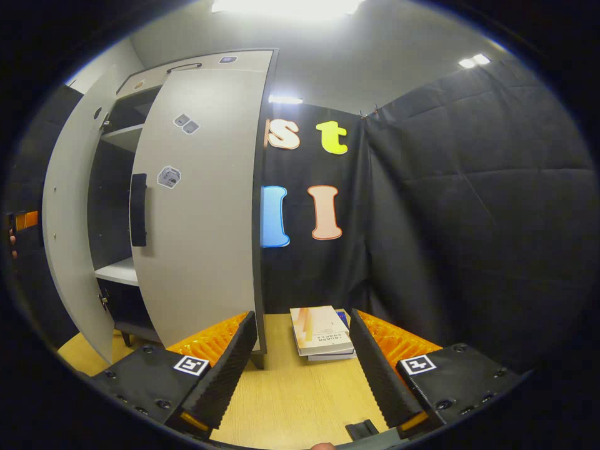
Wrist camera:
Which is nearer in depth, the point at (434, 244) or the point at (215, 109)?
point at (215, 109)
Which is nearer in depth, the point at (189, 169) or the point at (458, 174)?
point at (189, 169)
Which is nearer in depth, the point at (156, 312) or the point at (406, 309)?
point at (156, 312)
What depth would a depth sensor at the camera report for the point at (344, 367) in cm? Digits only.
46.9
